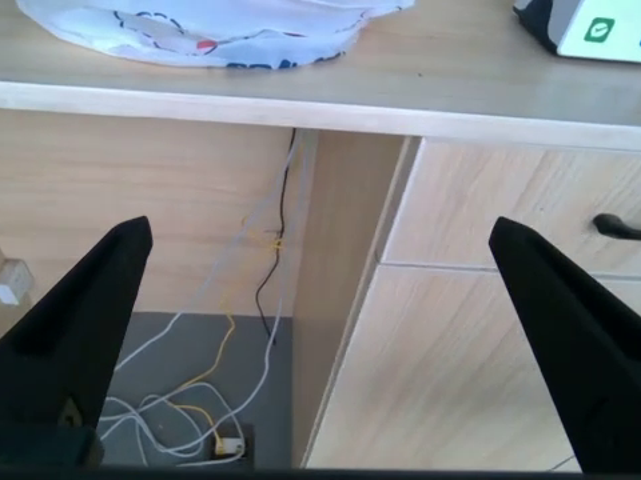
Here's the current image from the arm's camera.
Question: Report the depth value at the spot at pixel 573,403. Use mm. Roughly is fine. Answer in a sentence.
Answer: The camera is separated from the spot at pixel 573,403 by 99 mm.

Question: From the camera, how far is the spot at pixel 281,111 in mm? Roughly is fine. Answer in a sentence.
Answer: The range from the camera to the spot at pixel 281,111 is 284 mm.

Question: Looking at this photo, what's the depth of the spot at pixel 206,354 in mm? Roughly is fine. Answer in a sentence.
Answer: The spot at pixel 206,354 appears at a camera distance of 1160 mm.

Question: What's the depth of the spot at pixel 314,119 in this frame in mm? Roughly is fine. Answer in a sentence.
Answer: The z-distance from the camera to the spot at pixel 314,119 is 289 mm.

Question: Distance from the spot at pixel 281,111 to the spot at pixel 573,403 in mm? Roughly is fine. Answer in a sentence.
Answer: The segment joining the spot at pixel 573,403 and the spot at pixel 281,111 has a length of 232 mm.

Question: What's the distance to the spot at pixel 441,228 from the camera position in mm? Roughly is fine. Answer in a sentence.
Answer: The distance from the camera to the spot at pixel 441,228 is 370 mm.

